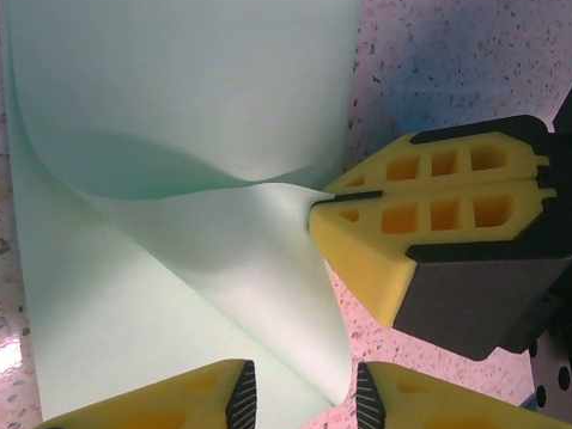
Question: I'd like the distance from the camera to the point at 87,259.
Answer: 113 millimeters.

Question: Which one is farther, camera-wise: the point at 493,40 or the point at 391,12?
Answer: The point at 493,40.

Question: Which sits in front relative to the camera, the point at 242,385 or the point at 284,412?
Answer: The point at 242,385.

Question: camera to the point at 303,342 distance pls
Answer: 159 millimeters.

